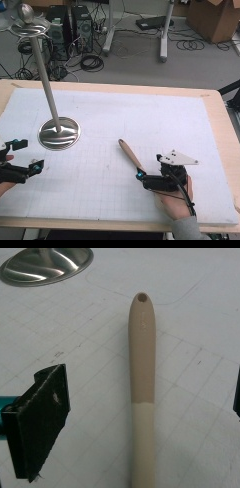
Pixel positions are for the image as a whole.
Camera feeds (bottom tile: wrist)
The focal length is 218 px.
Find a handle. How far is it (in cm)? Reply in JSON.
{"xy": [143, 372], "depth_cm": 16.7}
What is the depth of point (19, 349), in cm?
21.3
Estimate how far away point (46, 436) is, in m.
0.075
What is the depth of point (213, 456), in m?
0.135
